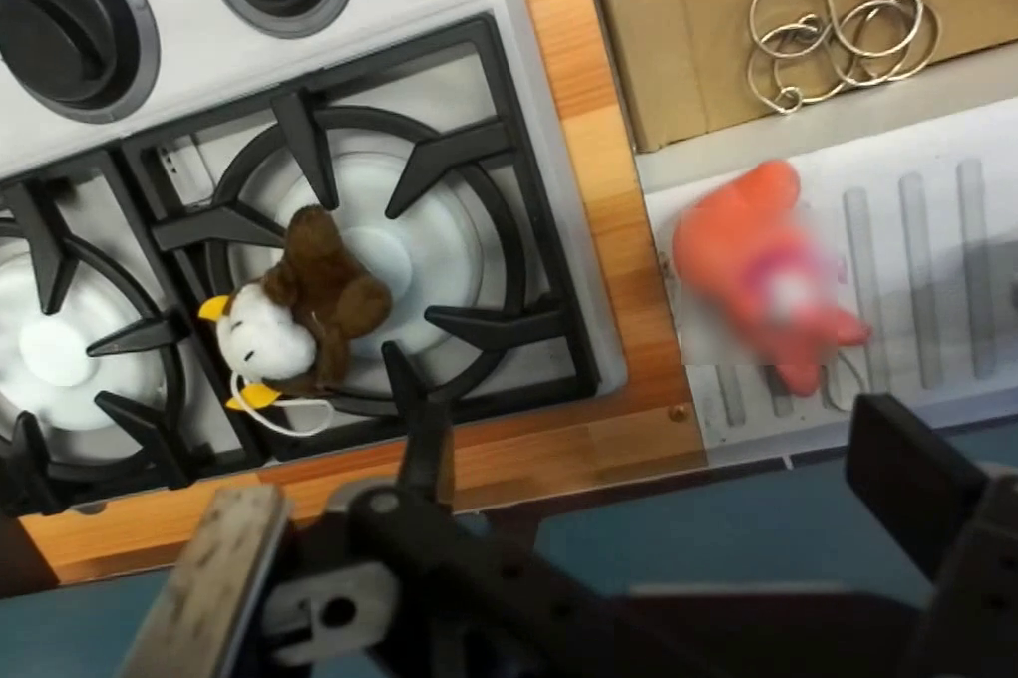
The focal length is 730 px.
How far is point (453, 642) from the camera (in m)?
0.095
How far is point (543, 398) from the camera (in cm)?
27.0
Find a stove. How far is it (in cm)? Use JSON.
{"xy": [195, 78], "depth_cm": 24.3}
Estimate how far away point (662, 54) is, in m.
0.320
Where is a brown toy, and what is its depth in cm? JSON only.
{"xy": [324, 286], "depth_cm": 23.8}
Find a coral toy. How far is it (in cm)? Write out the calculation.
Location: (744, 246)
Opposite edges: (721, 188), (814, 393)
Size in pixels = √((814 − 721)² + (393 − 188)²) = 225 px
Actual size ≈ 8.1 cm
Depth = focal length × actual size ÷ size in pixels = 730 × 8.1 ÷ 225 = 26.3 cm
